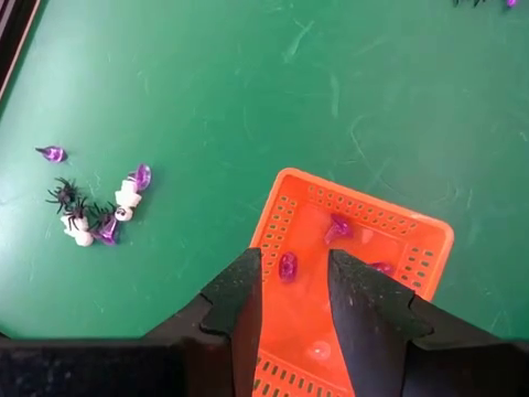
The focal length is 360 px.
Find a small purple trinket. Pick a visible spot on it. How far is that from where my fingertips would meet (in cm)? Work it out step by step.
Where the fingertips would meet: at (296, 264), depth ≈ 11.0 cm
Small purple trinket: at (288, 268), depth ≈ 27.8 cm
Forward = object depth - fingertip depth = 27.8 - 11.0 = 16.8 cm
Right of the fingertips ≈ 0.9 cm
Down from the fingertips ≈ 3.3 cm
Distance = √(forward² + right² + down²) = √(16.8² + 0.9² + 3.3²) = 17.1 cm
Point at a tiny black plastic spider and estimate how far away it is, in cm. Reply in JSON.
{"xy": [65, 194], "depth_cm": 33.2}
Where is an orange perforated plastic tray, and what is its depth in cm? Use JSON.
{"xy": [400, 237], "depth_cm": 26.1}
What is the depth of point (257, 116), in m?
0.301
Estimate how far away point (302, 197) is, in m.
0.267
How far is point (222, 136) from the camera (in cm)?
30.6
